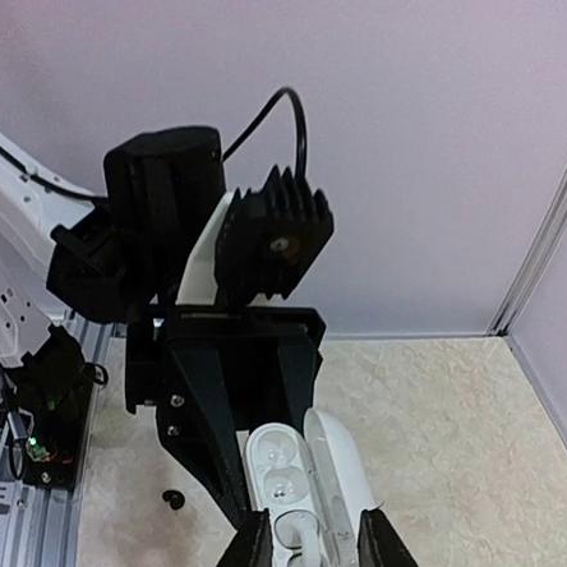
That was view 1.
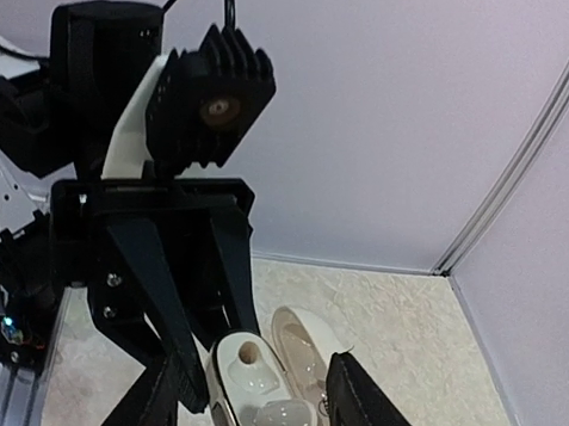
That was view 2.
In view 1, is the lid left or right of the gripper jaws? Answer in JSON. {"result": "right"}
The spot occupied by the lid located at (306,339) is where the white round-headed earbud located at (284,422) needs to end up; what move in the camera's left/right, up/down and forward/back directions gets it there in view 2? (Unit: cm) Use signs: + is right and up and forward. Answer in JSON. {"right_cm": 1, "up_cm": 2, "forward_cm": 2}
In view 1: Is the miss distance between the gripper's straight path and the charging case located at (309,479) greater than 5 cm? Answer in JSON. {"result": false}
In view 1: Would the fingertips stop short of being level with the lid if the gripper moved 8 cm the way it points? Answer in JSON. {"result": false}
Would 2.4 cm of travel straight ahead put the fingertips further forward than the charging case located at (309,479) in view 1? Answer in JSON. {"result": false}
